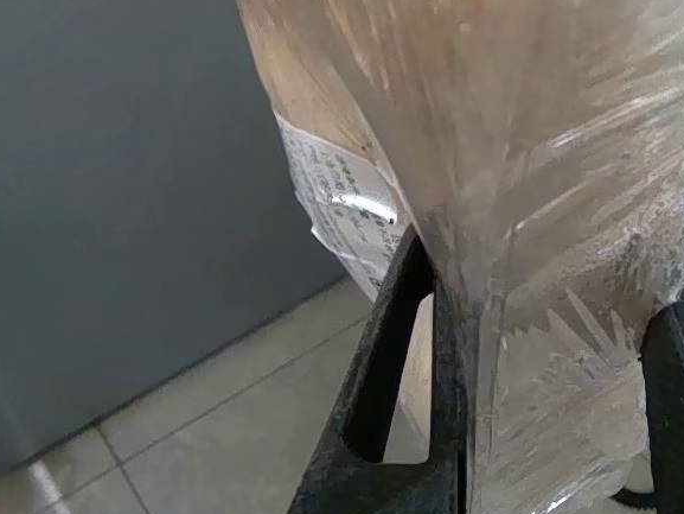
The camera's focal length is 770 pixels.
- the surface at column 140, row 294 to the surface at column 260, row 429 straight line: 10.2 inches
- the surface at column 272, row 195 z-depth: 41.8 inches
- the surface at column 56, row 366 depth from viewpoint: 41.5 inches
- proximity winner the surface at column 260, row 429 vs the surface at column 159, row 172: The surface at column 159, row 172
